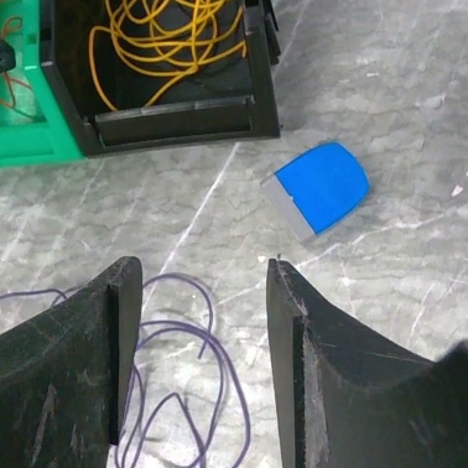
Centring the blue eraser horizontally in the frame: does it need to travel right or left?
Left.
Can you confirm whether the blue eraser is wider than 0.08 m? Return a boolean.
False
